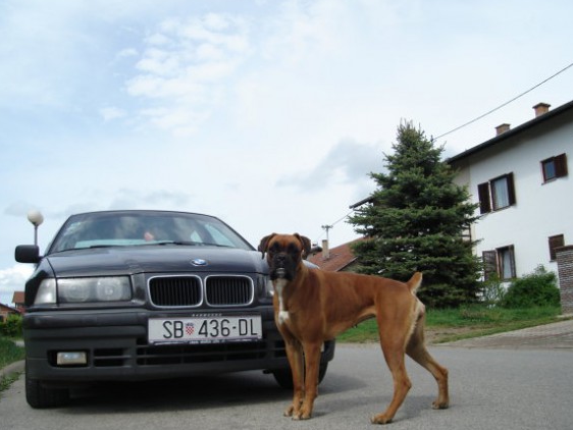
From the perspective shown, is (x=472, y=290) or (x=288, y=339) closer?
(x=288, y=339)

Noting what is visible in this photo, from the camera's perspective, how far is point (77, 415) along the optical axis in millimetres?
4512

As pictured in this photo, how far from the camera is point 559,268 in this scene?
648 inches

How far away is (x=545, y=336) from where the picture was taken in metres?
11.4

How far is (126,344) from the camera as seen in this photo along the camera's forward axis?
430 centimetres

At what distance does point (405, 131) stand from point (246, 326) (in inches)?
676

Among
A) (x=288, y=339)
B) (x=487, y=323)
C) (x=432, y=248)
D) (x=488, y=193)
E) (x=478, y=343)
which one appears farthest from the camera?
(x=488, y=193)

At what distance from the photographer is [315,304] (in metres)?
4.11

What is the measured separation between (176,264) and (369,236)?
56.0 ft

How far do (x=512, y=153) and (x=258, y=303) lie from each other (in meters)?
24.6

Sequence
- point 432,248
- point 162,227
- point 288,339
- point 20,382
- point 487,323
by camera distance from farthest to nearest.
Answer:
point 432,248 → point 487,323 → point 20,382 → point 162,227 → point 288,339

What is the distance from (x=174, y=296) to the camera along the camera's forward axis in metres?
4.53

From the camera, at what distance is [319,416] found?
4203 millimetres

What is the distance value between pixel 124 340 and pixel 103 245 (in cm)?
148

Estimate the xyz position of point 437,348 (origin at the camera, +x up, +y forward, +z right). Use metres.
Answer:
(-2.26, 10.85, 2.55)

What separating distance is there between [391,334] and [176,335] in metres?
1.46

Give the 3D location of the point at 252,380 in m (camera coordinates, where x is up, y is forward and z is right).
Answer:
(-1.62, 6.26, -0.33)

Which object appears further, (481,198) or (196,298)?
(481,198)

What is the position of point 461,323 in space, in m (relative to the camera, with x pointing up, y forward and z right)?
(-2.54, 15.08, 4.10)

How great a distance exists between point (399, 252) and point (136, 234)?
49.0ft

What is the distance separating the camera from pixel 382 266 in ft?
66.2

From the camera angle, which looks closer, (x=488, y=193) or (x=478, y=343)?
(x=478, y=343)

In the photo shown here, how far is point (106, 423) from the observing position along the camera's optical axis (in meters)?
4.20
